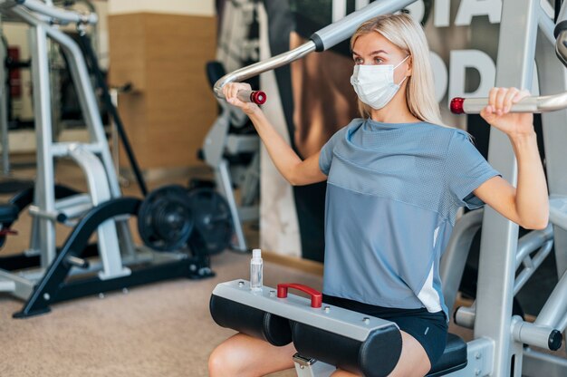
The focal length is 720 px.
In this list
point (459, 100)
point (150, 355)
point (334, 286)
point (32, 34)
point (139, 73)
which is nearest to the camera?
point (459, 100)

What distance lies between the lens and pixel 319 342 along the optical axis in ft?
4.82

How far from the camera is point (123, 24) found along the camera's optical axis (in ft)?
23.5

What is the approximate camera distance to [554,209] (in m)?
2.02

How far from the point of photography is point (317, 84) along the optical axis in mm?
3850

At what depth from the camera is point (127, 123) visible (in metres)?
7.27

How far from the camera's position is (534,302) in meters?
3.11

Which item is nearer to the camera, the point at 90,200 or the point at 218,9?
the point at 90,200

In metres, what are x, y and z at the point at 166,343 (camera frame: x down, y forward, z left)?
(0.62, 2.90, 0.47)

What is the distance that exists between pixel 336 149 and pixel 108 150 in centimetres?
221

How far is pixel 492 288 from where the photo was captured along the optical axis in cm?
194

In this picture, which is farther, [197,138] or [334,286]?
[197,138]

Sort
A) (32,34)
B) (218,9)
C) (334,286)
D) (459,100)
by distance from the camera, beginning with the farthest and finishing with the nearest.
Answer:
(218,9)
(32,34)
(334,286)
(459,100)

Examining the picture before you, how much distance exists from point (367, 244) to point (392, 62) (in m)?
0.42

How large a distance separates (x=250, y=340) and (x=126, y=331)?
1495 mm

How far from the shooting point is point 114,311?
3311mm

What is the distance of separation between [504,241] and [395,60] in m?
0.60

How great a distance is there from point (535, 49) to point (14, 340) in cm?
224

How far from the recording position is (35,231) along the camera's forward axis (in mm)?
3904

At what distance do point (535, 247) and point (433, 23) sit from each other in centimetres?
135

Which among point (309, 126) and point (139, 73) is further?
point (139, 73)

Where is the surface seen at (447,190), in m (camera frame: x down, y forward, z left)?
(0.01, 1.61, -0.37)

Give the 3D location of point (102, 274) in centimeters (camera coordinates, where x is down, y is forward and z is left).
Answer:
(42, 350, 88)
